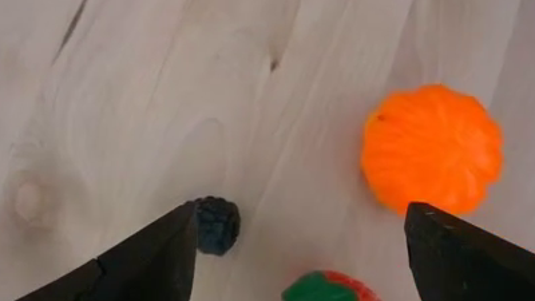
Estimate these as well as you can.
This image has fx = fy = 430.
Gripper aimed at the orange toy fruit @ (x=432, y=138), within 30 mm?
no

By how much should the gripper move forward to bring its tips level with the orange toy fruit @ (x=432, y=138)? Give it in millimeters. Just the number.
40

